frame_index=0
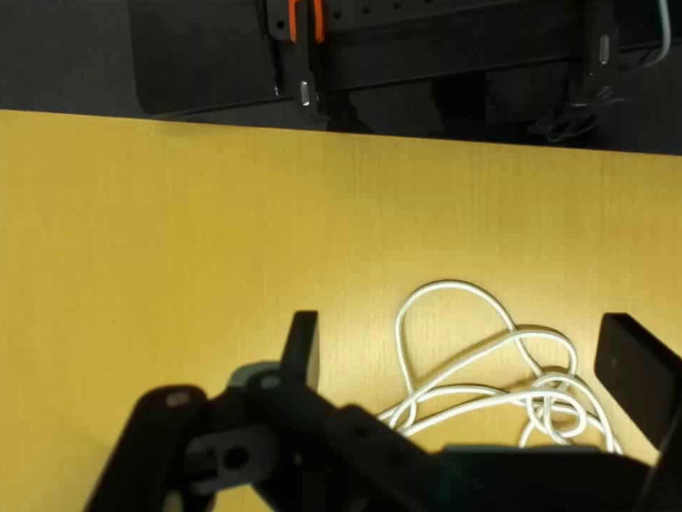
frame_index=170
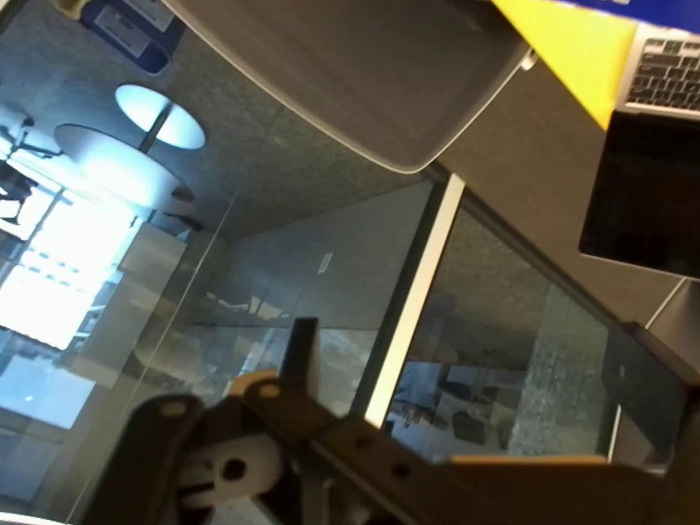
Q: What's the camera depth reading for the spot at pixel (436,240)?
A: Maybe 259.0cm.
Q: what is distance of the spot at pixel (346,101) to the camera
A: Looks like 68.5cm.
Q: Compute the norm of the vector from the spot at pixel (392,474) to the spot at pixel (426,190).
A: About 271.0cm.
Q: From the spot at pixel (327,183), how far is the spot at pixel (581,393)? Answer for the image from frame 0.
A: Roughly 29.2cm in a straight line.
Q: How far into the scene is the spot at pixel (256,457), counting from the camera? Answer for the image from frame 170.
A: 11.3cm or so.
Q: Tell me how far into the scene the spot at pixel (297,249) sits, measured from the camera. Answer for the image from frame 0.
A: Estimated at 50.7cm.
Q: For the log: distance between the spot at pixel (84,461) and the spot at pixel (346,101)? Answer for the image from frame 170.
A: Straight line: 327.8cm.
